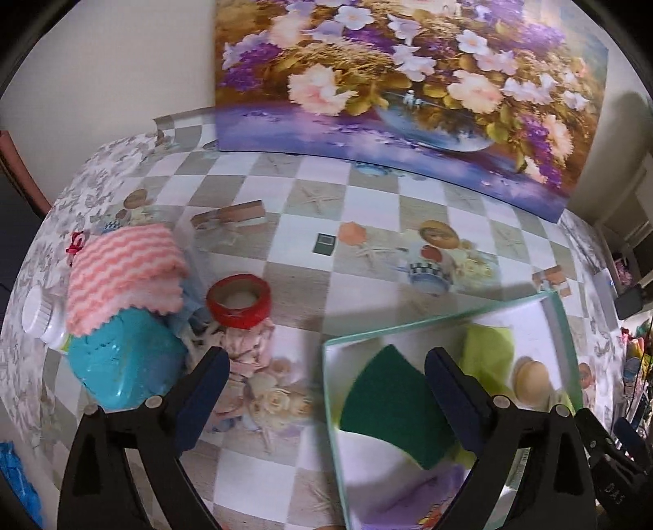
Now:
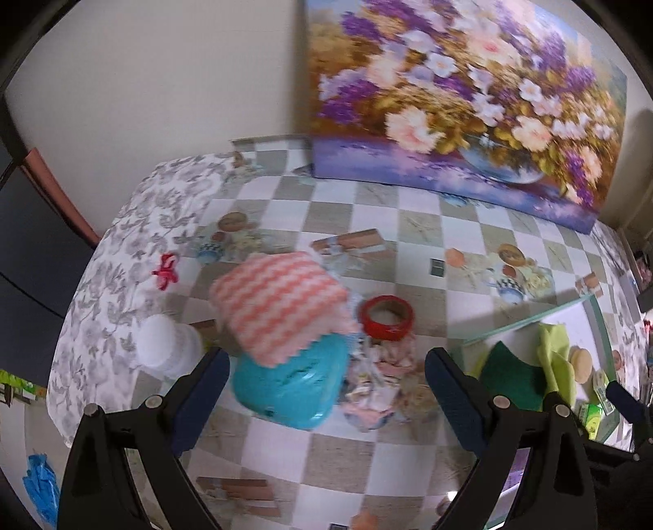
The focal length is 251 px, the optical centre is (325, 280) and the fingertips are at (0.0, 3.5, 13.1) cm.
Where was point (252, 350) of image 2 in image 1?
[67, 319]
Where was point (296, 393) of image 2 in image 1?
[98, 369]
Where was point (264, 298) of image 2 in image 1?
[94, 268]
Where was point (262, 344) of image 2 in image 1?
[72, 313]
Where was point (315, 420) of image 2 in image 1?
[117, 401]
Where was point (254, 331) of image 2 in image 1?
[73, 300]
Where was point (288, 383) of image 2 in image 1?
[94, 358]
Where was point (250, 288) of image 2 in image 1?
[90, 259]
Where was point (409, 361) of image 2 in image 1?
[253, 357]
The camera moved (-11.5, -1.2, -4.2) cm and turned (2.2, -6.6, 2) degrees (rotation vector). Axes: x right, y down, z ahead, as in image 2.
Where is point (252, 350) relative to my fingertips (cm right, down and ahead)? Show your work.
In image 1: (67, 319)
Lens distortion: too large to triangulate
Depth ≈ 16.3 cm
Right of the camera ≈ -5.0 cm
Down from the camera ≈ 4.9 cm
Offset = (right, down, depth) - fingertips = (-5.0, 4.9, 16.3) - (0.0, 3.5, 13.1) = (-5.0, 1.4, 3.2) cm
Is that point where the fingertips would close? no
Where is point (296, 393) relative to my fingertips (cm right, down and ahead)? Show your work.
In image 1: (98, 369)
Lens distortion: too large to triangulate
Depth ≈ 16.4 cm
Right of the camera ≈ -2.1 cm
Down from the camera ≈ 8.0 cm
Offset = (right, down, depth) - fingertips = (-2.1, 8.0, 16.4) - (0.0, 3.5, 13.1) = (-2.1, 4.5, 3.3) cm
Is that point where the fingertips would close? no
